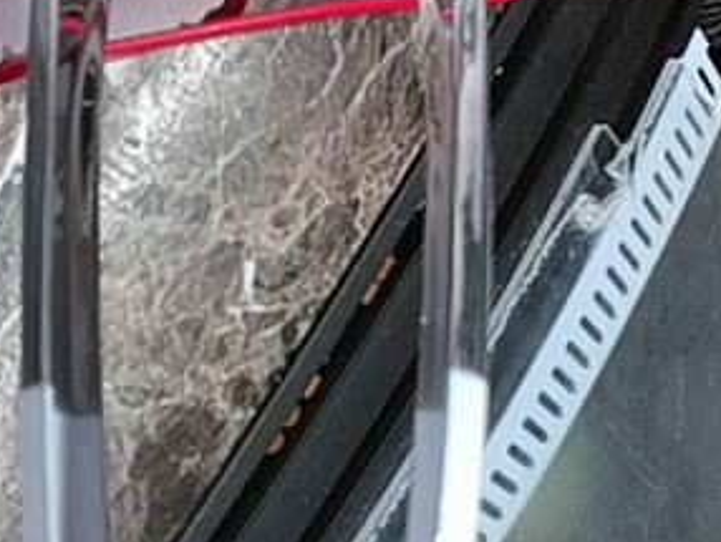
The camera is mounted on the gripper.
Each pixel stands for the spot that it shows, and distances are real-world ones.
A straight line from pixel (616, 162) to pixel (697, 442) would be 16.2 cm long.
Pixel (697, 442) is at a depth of 38.9 cm.
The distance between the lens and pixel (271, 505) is 25.0 cm.
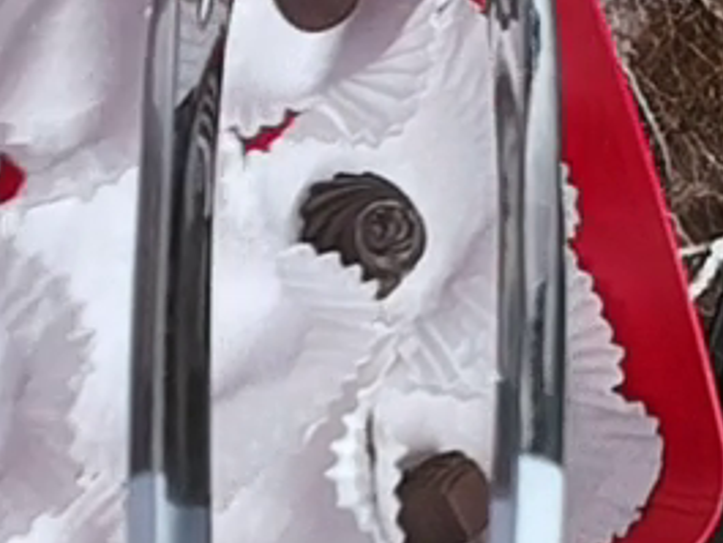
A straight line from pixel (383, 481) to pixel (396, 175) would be 7.0 cm long.
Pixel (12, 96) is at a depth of 16.5 cm.
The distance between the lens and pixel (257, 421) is 18.1 cm.
